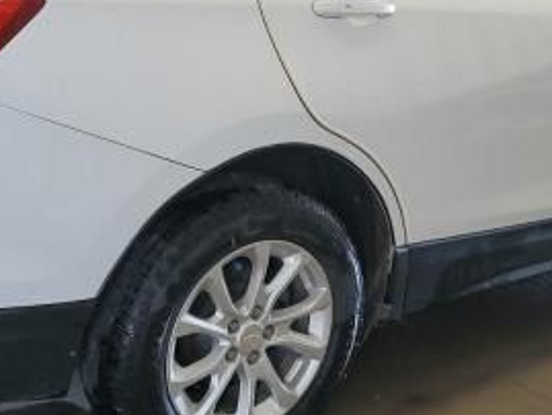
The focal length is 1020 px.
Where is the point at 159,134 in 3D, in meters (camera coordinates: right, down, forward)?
(-0.23, -0.14, 2.00)

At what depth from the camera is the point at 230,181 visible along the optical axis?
2212 millimetres

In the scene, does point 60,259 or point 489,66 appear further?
point 489,66

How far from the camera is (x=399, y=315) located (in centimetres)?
270

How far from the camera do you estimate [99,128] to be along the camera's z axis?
6.34ft

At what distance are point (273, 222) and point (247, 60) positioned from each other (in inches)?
14.7

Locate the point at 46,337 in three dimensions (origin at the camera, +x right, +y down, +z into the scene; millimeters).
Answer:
(-449, 252, 2022)

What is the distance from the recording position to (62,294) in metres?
2.00

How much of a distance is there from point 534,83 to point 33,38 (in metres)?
1.39

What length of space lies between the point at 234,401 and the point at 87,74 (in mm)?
917

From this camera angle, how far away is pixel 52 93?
187cm

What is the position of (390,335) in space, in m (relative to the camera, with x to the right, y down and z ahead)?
(0.36, 0.40, 3.27)

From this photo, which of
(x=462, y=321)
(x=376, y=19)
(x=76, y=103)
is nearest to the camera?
(x=76, y=103)

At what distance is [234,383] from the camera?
95.3 inches

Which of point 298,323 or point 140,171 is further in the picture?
point 298,323

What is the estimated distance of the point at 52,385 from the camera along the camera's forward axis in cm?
210

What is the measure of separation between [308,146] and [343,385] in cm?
93

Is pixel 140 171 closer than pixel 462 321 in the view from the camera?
Yes

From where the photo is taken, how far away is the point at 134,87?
1.96m

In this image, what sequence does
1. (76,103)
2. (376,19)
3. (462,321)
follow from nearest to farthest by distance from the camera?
1. (76,103)
2. (376,19)
3. (462,321)

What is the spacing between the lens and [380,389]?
2.93 metres

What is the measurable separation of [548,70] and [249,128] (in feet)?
3.25

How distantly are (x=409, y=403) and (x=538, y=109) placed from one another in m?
0.87
